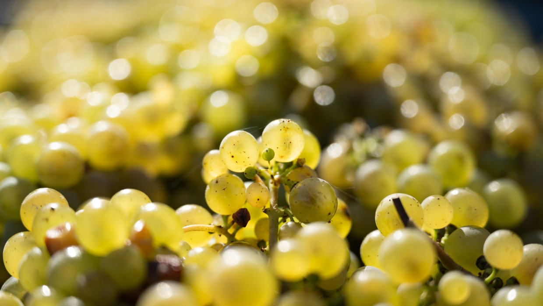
the grape stem at pixel [436, 245] → the yellow grape at pixel [284, 139] length - 2.1 in
point [446, 234] → the grape at pixel [407, 256] length - 1.7 in
point [45, 175] → point [160, 240] length - 2.8 in
nearer to lens (the grape at pixel [407, 256] / the yellow grape at pixel [284, 139]) - The grape
nearer item, the grape stem at pixel [436, 245] vs point [45, 175] - The grape stem at pixel [436, 245]
